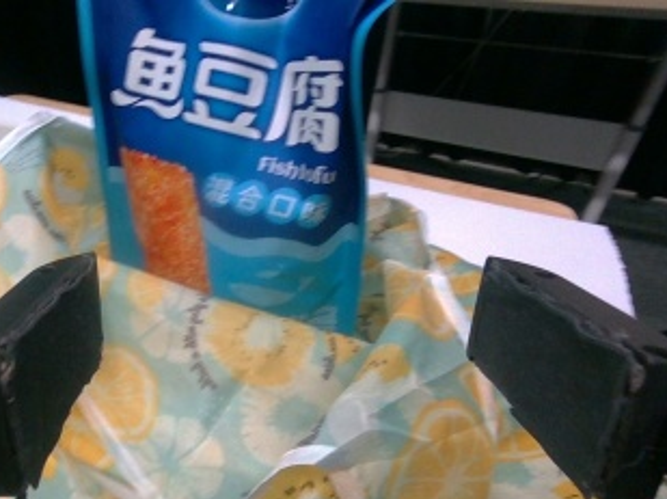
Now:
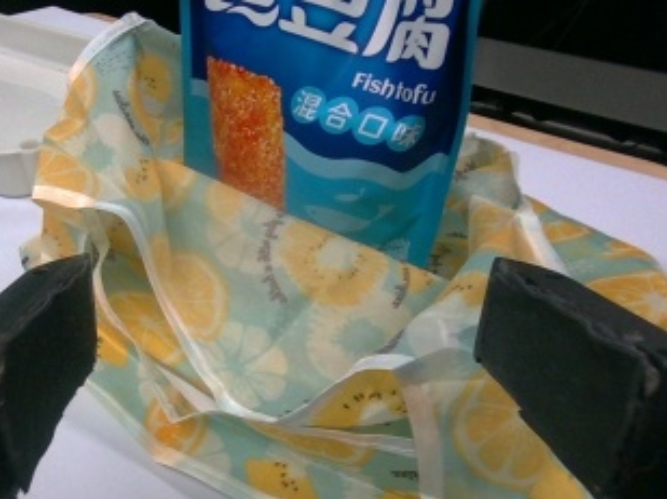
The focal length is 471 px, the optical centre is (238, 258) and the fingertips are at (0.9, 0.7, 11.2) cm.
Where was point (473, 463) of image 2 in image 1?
out of view
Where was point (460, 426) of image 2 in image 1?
out of view
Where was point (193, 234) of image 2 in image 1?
[117, 327]
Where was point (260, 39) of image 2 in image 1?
[167, 131]
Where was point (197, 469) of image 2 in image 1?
out of view
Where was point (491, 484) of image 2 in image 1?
out of view
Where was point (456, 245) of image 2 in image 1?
[380, 304]
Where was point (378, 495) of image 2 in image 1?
out of view
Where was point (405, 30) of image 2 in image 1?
[300, 117]
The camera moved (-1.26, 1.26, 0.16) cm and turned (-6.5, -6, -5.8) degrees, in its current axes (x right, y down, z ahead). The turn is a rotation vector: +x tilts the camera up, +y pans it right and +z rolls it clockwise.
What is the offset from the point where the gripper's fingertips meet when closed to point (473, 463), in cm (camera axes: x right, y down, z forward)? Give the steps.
Same point in image 1: out of view, so can't triangulate
Depth ≈ 14.7 cm
Right of the camera = (x − centre x) × depth / focal length = (473 − 238) × 14.7 / 471 = 7.3 cm
Down from the camera = (y − centre y) × depth / focal length = (463 − 258) × 14.7 / 471 = 6.4 cm
From the fingertips = (right, down, depth) − fingertips = (7.3, 6.4, 14.7) − (0.9, 0.7, 11.2) = (6.4, 5.7, 3.5) cm
Between the fingers? no
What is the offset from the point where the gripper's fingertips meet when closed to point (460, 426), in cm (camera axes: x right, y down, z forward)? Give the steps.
Same point in image 1: out of view, so can't triangulate
Depth ≈ 14.2 cm
Right of the camera = (x − centre x) × depth / focal length = (460 − 238) × 14.2 / 471 = 6.7 cm
Down from the camera = (y − centre y) × depth / focal length = (426 − 258) × 14.2 / 471 = 5.1 cm
From the fingertips = (right, down, depth) − fingertips = (6.7, 5.1, 14.2) − (0.9, 0.7, 11.2) = (5.8, 4.4, 3.0) cm
Between the fingers? no
